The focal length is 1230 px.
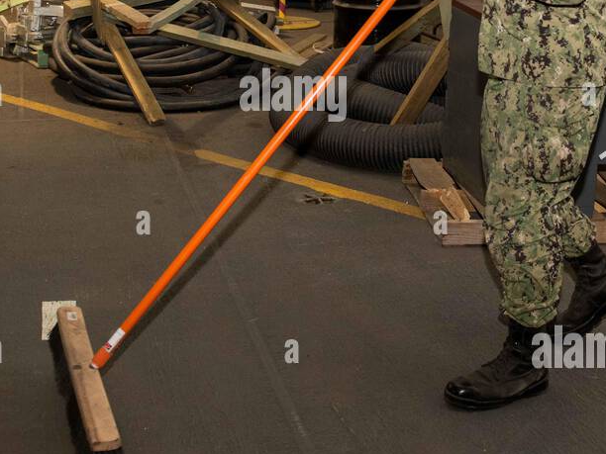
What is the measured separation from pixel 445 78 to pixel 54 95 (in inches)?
119

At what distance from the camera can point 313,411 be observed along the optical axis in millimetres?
4270

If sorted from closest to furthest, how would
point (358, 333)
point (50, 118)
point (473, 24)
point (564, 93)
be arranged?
point (564, 93) → point (358, 333) → point (473, 24) → point (50, 118)

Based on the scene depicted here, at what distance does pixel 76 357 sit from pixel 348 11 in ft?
21.0

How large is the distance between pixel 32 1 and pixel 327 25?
11.4ft

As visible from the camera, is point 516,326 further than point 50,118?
No

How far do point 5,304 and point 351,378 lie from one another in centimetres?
155

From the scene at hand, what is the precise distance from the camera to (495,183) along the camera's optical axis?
13.9 feet

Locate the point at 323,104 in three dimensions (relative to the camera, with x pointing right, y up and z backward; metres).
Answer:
(0.13, 0.77, -7.67)

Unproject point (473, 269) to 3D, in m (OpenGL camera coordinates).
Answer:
(0.78, -0.19, -5.69)

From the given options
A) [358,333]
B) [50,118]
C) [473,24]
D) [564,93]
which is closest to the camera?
[564,93]

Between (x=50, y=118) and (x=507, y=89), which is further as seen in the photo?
(x=50, y=118)

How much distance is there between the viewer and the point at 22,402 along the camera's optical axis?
4.29 meters

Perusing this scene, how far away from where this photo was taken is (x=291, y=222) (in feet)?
20.7

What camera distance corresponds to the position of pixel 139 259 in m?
5.69

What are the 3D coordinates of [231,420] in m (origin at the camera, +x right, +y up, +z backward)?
(-0.24, -0.65, -4.19)

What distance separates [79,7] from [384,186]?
3.23m

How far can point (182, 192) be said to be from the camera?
674 cm

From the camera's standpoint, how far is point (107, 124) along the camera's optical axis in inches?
321

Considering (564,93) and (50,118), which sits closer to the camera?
(564,93)

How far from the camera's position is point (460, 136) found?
21.1ft

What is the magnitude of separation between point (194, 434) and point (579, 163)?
1566mm

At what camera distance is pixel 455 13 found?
622 centimetres
